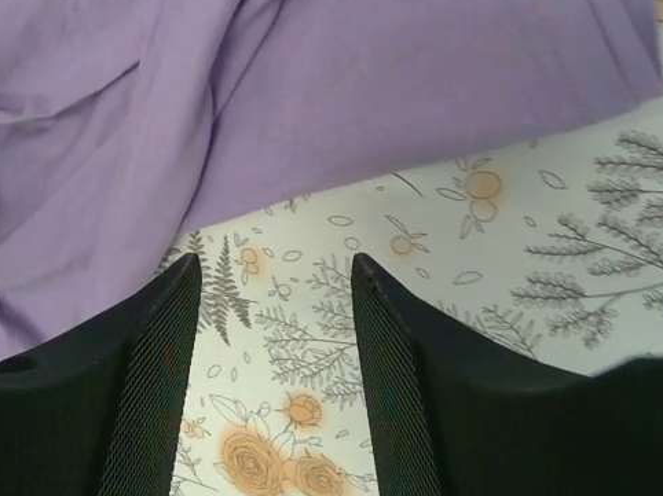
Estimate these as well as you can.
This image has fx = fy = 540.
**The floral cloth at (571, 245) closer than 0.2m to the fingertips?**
yes

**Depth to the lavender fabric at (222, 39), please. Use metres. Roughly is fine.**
0.25

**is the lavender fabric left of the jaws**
yes

